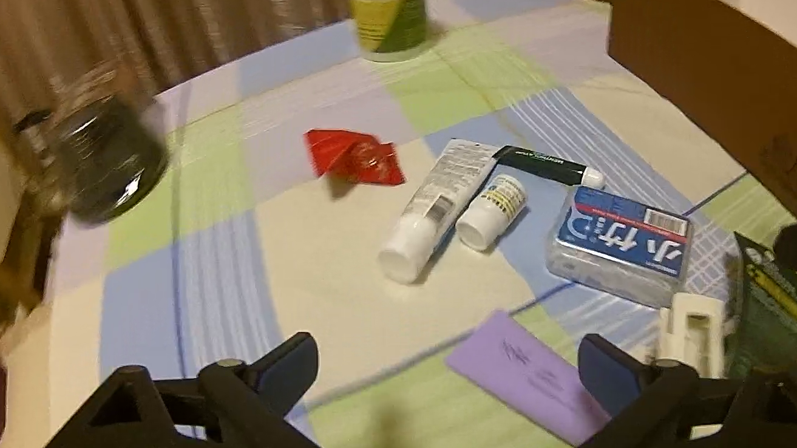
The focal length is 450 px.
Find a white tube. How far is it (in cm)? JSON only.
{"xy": [466, 163], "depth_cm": 32.4}
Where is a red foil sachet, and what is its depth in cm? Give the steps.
Position in the image: (359, 158)
Edge pixels: (353, 182), (356, 132)
Apparent span = sqrt((356 - 353)^2 + (182 - 132)^2) = 50 px
Real span ≈ 3.7 cm
Distance = focal length * real span / apparent span = 450 * 3.7 / 50 = 33.3 cm
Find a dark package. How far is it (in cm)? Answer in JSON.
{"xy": [777, 333], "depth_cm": 19.6}
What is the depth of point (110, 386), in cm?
7.1
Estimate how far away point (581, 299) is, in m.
0.255
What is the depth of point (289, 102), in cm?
41.3
